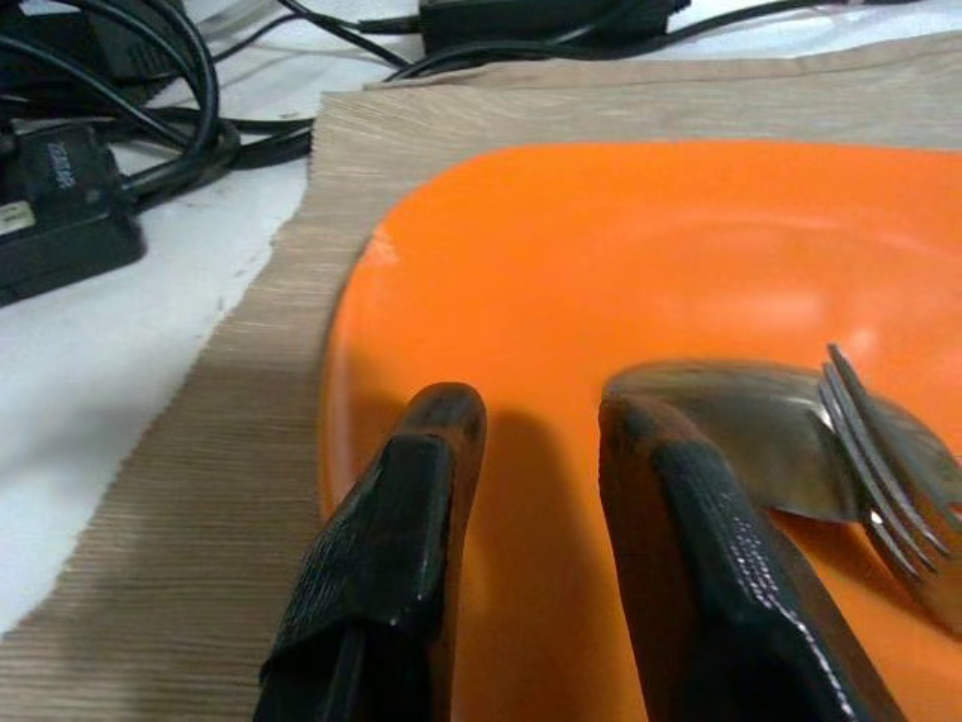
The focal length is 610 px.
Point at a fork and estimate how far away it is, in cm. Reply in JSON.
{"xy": [913, 530], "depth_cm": 10.6}
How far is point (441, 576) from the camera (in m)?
0.060
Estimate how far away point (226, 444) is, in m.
0.140
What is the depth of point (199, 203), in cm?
24.2
